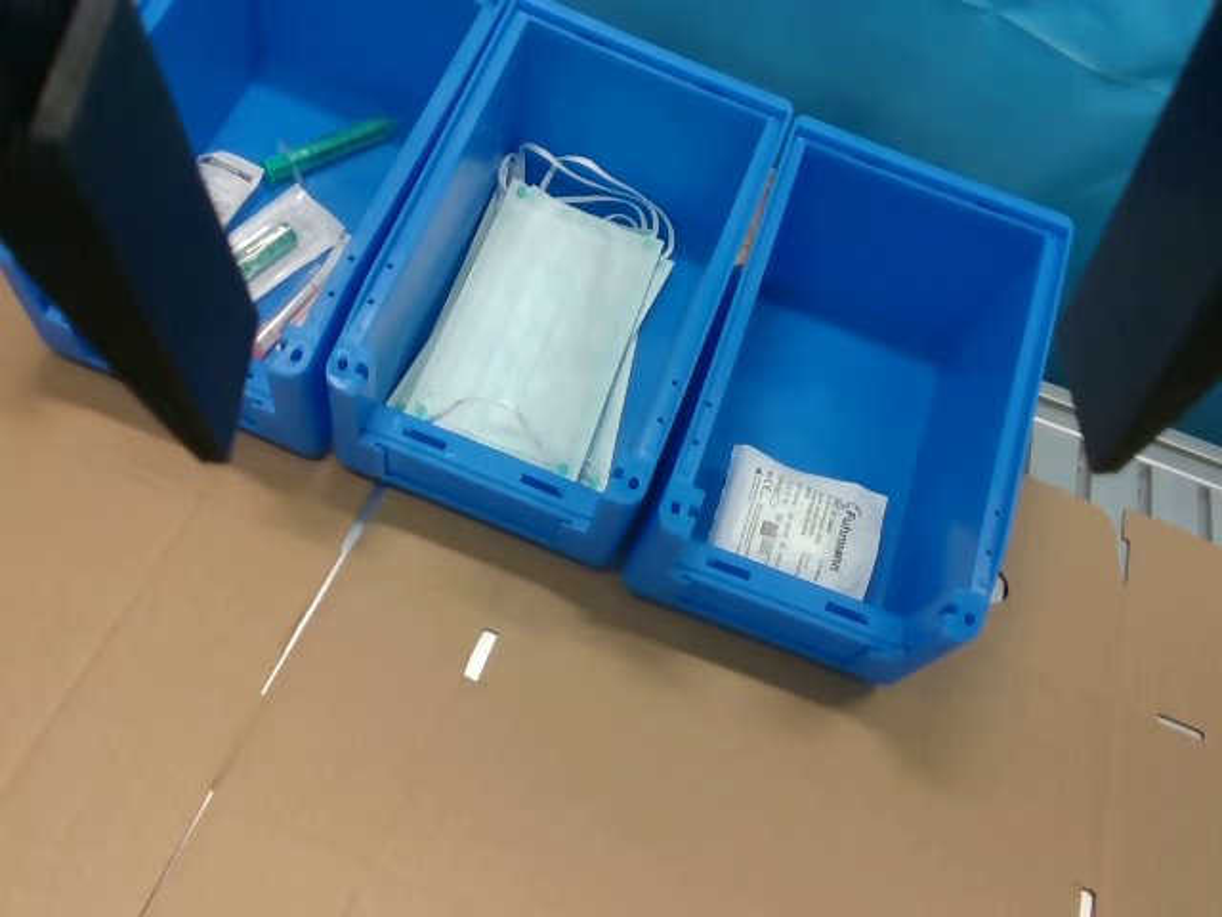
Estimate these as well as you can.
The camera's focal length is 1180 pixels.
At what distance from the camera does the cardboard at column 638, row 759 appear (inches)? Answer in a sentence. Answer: The cardboard at column 638, row 759 is at a depth of 22.0 inches.
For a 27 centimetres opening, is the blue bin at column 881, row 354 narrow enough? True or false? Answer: True.
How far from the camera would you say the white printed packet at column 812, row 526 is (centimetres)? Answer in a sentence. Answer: The distance from the camera to the white printed packet at column 812, row 526 is 60.6 centimetres.
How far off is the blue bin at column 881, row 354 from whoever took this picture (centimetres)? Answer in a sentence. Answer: The z-distance from the camera to the blue bin at column 881, row 354 is 69.5 centimetres.
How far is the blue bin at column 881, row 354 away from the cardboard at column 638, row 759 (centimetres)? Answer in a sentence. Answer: The Euclidean distance from the blue bin at column 881, row 354 to the cardboard at column 638, row 759 measures 28.5 centimetres.
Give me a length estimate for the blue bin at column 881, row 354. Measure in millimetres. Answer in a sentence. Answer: The span of the blue bin at column 881, row 354 along its longest direction is 249 millimetres.
